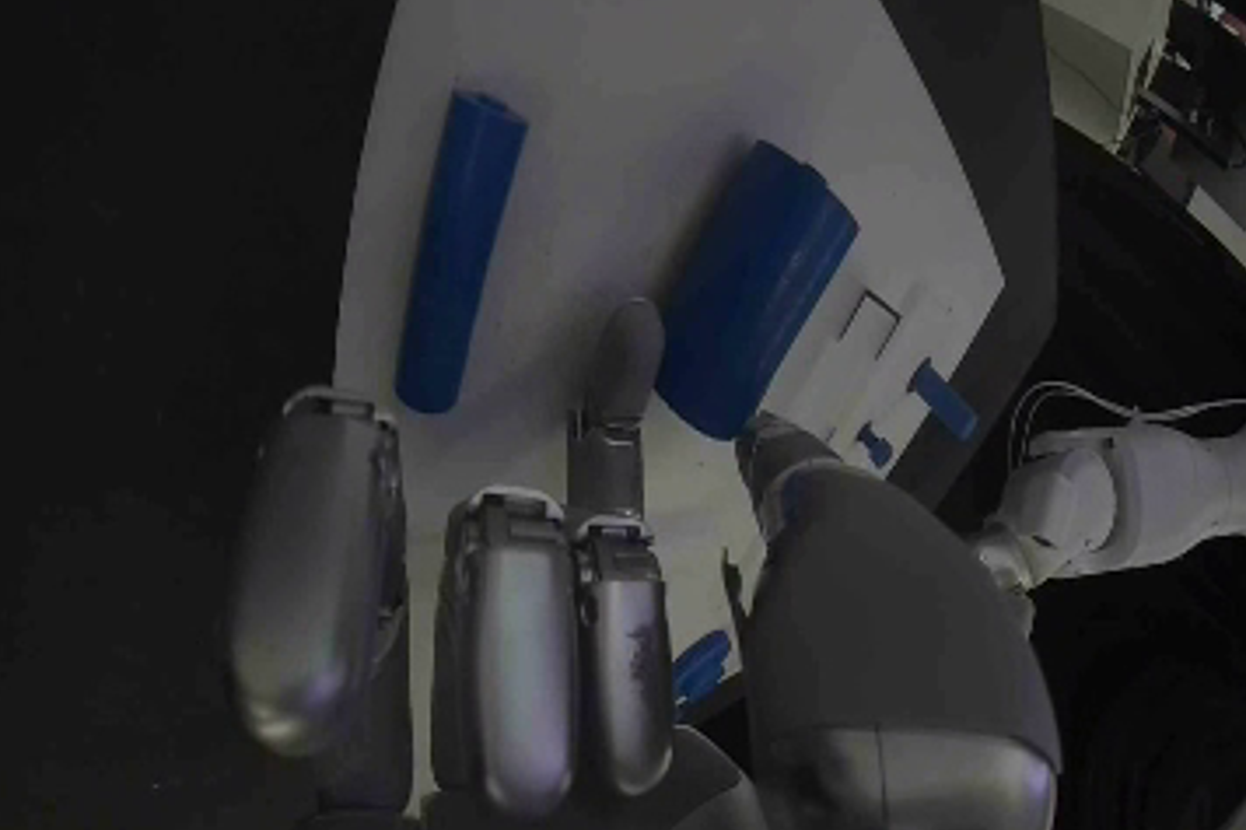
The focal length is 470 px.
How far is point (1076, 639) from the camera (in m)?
0.639
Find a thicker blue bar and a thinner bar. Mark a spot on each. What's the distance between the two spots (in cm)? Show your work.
Thicker blue bar: pixel (754, 285), depth ≈ 10.7 cm
Thinner bar: pixel (463, 250), depth ≈ 7.3 cm
Gap in the image plane ≈ 5.5 cm
Depth gap = 10.7 − 7.3 = 3.4 cm
Distance = √(gap in the image plane² + depth gap²) = √(5.5² + 3.4²) = 6.5 cm
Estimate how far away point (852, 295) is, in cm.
15.2
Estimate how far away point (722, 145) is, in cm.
10.8
